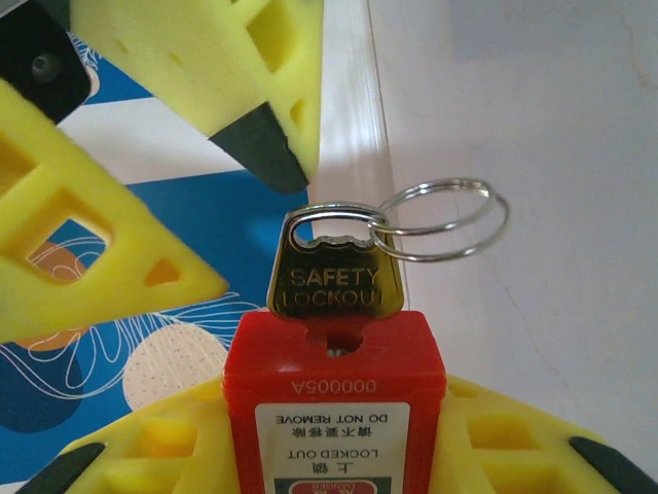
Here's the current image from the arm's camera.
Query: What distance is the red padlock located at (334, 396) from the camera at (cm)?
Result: 6.8 centimeters
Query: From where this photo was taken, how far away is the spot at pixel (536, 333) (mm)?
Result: 259 millimeters
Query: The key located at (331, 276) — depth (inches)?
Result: 3.1 inches
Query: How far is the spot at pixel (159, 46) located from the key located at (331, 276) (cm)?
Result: 5.4 centimeters
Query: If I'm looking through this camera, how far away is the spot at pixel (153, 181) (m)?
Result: 0.606 meters
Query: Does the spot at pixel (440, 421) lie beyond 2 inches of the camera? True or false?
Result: true
